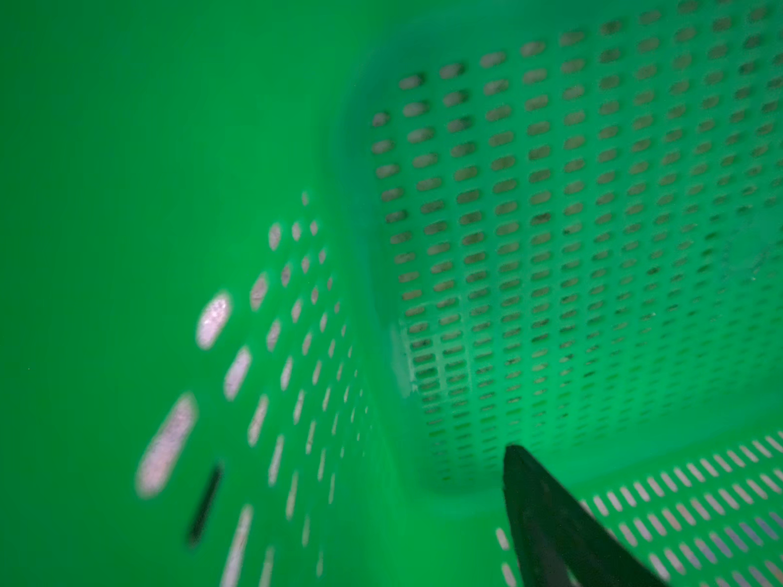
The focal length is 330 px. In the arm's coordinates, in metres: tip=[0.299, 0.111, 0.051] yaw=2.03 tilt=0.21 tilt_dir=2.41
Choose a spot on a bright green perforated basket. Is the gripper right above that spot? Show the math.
Bright green perforated basket: pixel (554, 185)
Where the gripper would land: (354, 382)
Error right in the picture ≈ 0.071 m
Error up in the picture ≈ 0.069 m
Picture right, in the arm's axes = (cos(yaw), sin(yaw)) = (cos(2.03), sin(2.03)) = (-0.443, 0.896)
Picture up, in the arm's axes = (-sin(yaw), cos(yaw)) = (-0.896, -0.443)
Move = error right × picture right + error up × picture up = 0.071 × (-0.443, 0.896) + 0.069 × (-0.896, -0.443) = (-0.093, 0.033) m
New position = tip + move = (0.299, 0.111) + (-0.093, 0.033) = (0.206, 0.144) m
Length of the move = √((-0.093)² + 0.033²) = 0.099 m
Lined up (within 0.02 m)? 0.099 ≥ 0.02, so no
